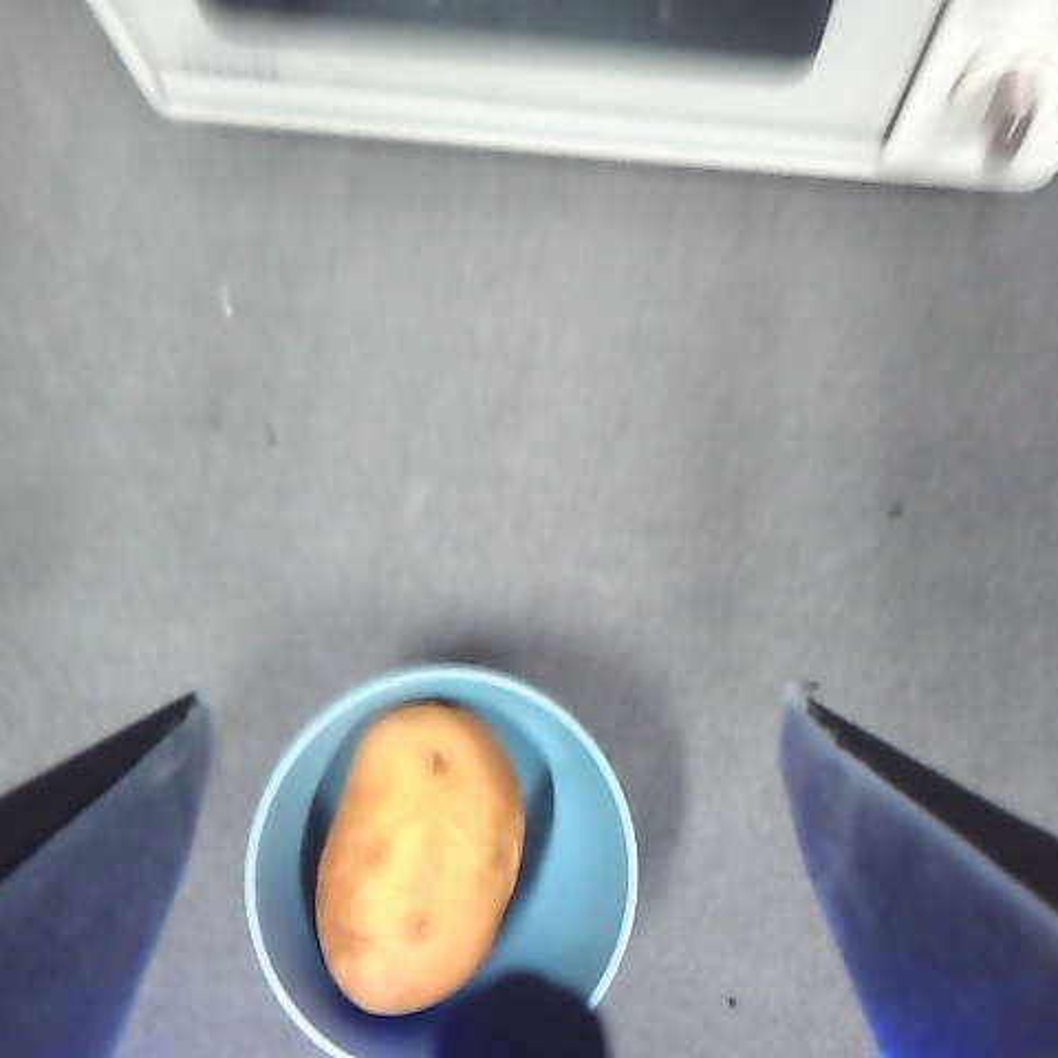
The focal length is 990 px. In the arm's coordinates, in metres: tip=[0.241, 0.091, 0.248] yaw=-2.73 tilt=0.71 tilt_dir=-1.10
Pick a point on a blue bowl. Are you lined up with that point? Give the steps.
Blue bowl: at (587, 880)
Going straight down, the gripper lands at: (537, 815)
Error right in the image ≈ 0.016 m
Error up in the image ≈ -0.021 m
Image right, in the arm's axes = (cos(yaw), sin(yaw)) = (cos(-2.73), sin(-2.73)) = (-0.916, -0.400)
Image up, in the arm's axes = (-sin(yaw), cos(yaw)) = (0.400, -0.916)
Move = error right * image right + error up * image up = 0.016 * (-0.916, -0.400) + (-0.021) * (0.400, -0.916) = (-0.023, 0.013) m
New position = tip + move = (0.241, 0.091) + (-0.023, 0.013) = (0.218, 0.104) m
Distance to move = sqrt((-0.023)^2 + 0.013^2) = 0.026 m
Lined up (within 0.02 m)? 0.026 >= 0.02, so no
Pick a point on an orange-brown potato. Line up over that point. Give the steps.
Orange-brown potato: at (424, 854)
Going straight down, the gripper lands at: (537, 815)
Error right in the image ≈ -0.034 m
Error up in the image ≈ -0.015 m
Image right, in the arm's axes = (cos(yaw), sin(yaw)) = (cos(-2.73), sin(-2.73)) = (-0.916, -0.400)
Image up, in the arm's axes = (-sin(yaw), cos(yaw)) = (0.400, -0.916)
Move = error right * image right + error up * image up = -0.034 * (-0.916, -0.400) + (-0.015) * (0.400, -0.916) = (0.025, 0.027) m
New position = tip + move = (0.241, 0.091) + (0.025, 0.027) = (0.266, 0.118) m
Distance to move = sqrt(0.025^2 + 0.027^2) = 0.037 m
Lined up already (within 0.02 m)? 0.037 >= 0.02, so no
